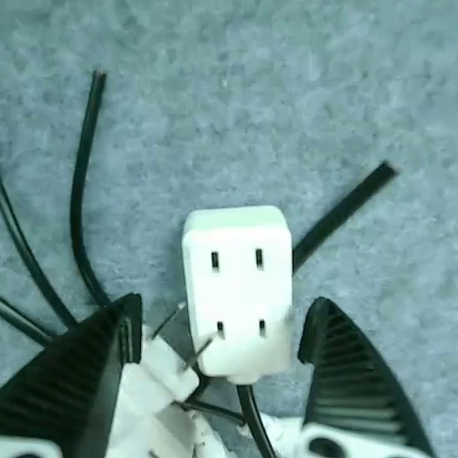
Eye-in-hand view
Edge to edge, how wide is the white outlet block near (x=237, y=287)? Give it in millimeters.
About 32 millimeters
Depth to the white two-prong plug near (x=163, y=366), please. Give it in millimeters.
About 147 millimeters
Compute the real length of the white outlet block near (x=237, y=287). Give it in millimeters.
About 58 millimeters
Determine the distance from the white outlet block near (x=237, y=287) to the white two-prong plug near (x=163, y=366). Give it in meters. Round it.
About 0.04 meters
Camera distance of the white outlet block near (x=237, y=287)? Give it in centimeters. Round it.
About 13 centimeters
